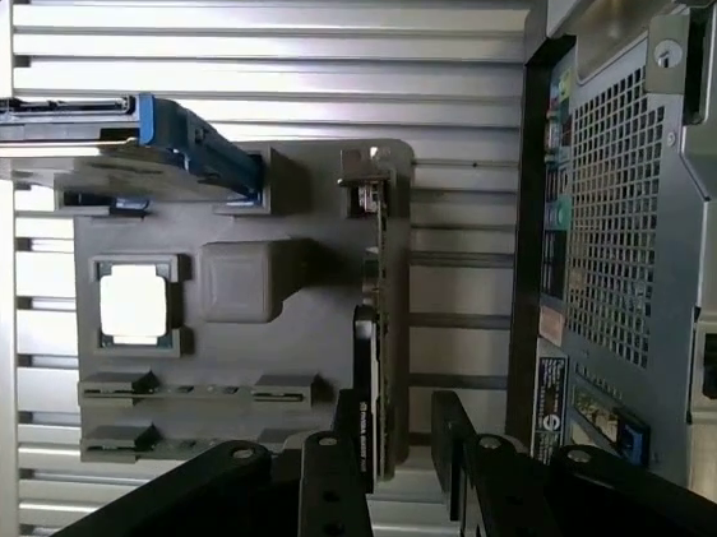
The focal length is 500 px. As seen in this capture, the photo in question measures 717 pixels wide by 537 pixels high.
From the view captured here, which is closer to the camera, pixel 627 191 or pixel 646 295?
pixel 646 295

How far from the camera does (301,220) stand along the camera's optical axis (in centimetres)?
31.7

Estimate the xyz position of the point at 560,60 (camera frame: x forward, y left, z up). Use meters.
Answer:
(0.278, -0.113, 0.116)

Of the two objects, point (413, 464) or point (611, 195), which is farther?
point (413, 464)

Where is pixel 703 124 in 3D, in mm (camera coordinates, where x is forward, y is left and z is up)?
(157, -109, 46)

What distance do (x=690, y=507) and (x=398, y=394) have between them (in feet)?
0.794

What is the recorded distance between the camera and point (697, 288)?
0.147 metres

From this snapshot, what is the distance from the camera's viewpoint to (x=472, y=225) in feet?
1.046

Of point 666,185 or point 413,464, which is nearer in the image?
point 666,185

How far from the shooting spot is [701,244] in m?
0.146

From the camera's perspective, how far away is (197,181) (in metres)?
0.228

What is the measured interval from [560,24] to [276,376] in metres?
0.252

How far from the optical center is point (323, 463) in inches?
3.86

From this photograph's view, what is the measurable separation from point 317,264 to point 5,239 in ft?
0.703

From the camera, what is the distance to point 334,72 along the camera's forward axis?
31.9cm

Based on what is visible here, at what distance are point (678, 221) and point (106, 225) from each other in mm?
312

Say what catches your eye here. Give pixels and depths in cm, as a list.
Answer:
- square chip (134, 306): 31.1 cm
- case (628, 211): 19.3 cm
- grey holder (297, 339): 32.1 cm
- drive (81, 147): 17.1 cm
- gpu (382, 325): 24.6 cm

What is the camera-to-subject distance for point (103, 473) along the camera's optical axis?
0.342 meters
